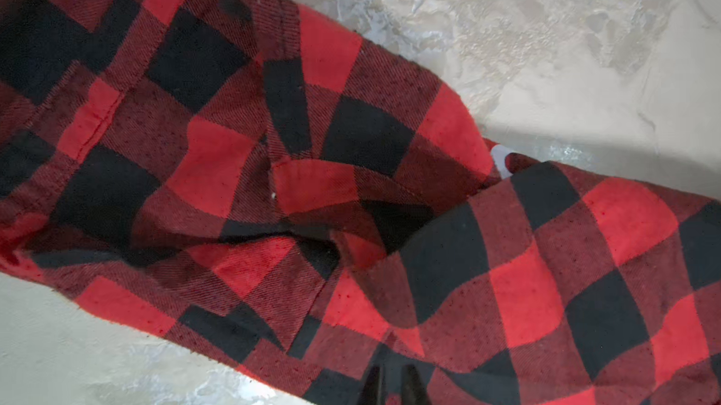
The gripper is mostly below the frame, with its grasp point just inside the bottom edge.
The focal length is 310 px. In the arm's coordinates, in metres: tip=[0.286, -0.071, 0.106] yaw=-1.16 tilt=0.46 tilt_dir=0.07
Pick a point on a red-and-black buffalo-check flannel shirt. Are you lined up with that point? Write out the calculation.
Red-and-black buffalo-check flannel shirt: pixel (234, 177)
Where the gripper would land: (369, 306)
Offset right in the image ~ -0.065 m
Offset up in the image ~ 0.063 m
Image right, in the arm's axes = (cos(yaw), sin(yaw)) = (cos(-1.16), sin(-1.16)) = (0.399, -0.917)
Image up, in the arm's axes = (-sin(yaw), cos(yaw)) = (0.917, 0.399)
Move = offset right * image right + offset up * image up = -0.065 * (0.399, -0.917) + 0.063 * (0.917, 0.399) = (0.032, 0.085) m
New position = tip + move = (0.286, -0.071) + (0.032, 0.085) = (0.318, 0.014) m
Distance to move = sqrt(0.032**2 + 0.085**2) = 0.091 m
Lined up (within 0.02 m)? 0.091 >= 0.02, so no
